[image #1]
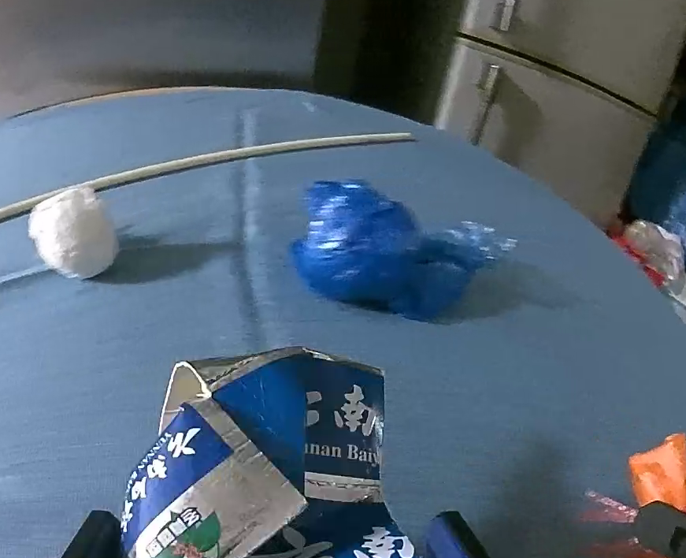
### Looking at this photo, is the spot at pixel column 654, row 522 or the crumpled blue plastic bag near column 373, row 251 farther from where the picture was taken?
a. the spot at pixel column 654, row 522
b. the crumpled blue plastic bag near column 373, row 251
b

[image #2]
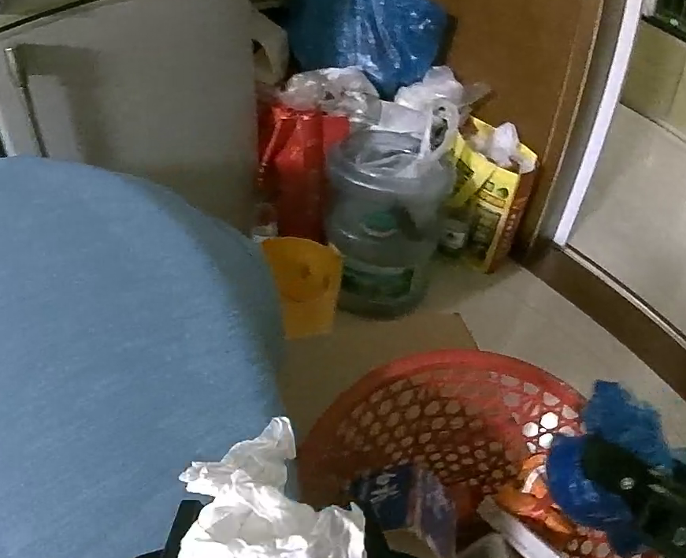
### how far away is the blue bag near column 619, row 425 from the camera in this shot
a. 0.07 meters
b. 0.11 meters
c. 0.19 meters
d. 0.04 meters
c

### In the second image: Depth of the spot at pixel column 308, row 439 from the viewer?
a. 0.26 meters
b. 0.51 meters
a

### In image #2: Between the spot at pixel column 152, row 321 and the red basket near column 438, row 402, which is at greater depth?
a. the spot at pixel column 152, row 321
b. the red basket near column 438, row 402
b

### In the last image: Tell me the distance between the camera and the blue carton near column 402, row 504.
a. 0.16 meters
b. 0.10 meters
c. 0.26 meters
c

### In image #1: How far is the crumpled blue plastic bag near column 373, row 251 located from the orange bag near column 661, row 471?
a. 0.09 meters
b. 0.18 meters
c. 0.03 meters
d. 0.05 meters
b

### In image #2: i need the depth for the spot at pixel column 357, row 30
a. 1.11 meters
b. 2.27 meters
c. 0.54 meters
a

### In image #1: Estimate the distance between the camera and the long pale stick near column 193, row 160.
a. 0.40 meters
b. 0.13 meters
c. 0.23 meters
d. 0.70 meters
a

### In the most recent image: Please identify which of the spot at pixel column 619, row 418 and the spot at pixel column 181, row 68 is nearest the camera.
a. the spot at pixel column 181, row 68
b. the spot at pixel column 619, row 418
b

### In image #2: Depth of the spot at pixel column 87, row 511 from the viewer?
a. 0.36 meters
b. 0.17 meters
b

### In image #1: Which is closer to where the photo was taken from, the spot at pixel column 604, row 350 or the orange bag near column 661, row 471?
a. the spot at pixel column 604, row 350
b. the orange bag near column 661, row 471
b

